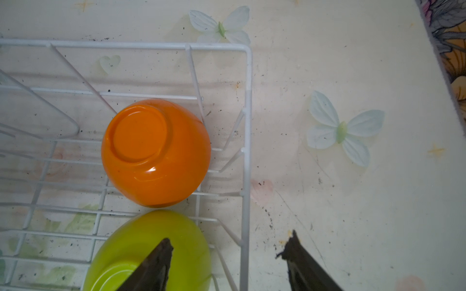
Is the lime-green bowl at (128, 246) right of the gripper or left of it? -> Left
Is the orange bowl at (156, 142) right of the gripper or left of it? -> Left
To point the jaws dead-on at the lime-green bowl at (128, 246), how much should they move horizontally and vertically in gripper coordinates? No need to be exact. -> Left by 8 cm, down by 3 cm
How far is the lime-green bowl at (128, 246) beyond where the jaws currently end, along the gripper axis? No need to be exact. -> 2 cm
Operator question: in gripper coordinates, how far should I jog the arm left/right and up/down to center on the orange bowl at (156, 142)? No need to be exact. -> Left by 6 cm, up by 3 cm
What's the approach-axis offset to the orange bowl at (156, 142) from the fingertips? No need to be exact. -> 7 cm
